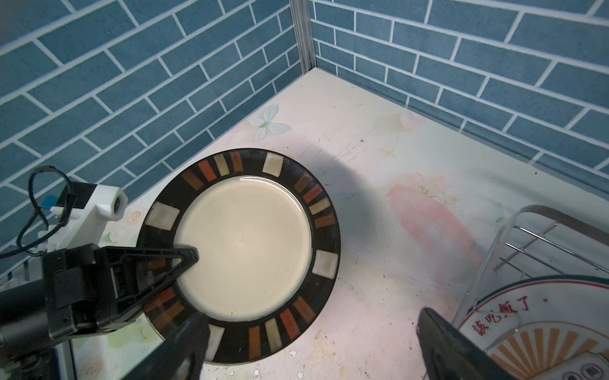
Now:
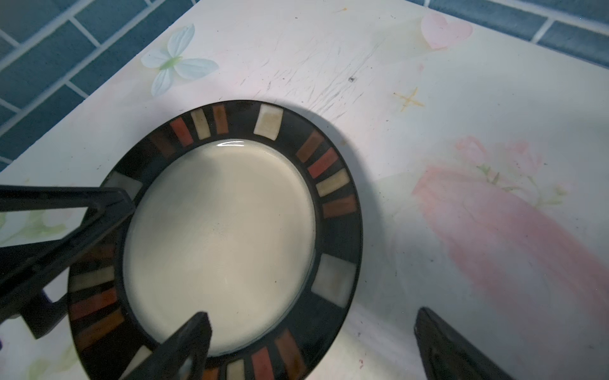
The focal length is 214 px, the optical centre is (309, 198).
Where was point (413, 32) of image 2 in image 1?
[396, 120]
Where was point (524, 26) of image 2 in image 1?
[455, 121]
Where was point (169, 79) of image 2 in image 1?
[265, 132]
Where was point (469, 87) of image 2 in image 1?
[420, 149]
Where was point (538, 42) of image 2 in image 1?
[462, 129]
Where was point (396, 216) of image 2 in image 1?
[377, 205]
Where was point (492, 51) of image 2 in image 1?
[434, 133]
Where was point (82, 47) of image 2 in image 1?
[219, 113]
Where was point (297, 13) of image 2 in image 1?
[335, 104]
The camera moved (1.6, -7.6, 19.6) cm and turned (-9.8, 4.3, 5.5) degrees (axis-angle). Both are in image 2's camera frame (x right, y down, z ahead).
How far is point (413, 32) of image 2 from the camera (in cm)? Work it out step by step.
In image 1: (396, 120)
Lens distortion: small, but non-square pixels can throw off triangulation
Depth by eye: about 23.6 cm
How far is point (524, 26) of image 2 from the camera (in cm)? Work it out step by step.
In image 1: (455, 121)
Lens distortion: small, but non-square pixels can throw off triangulation
Depth by eye: about 22.8 cm
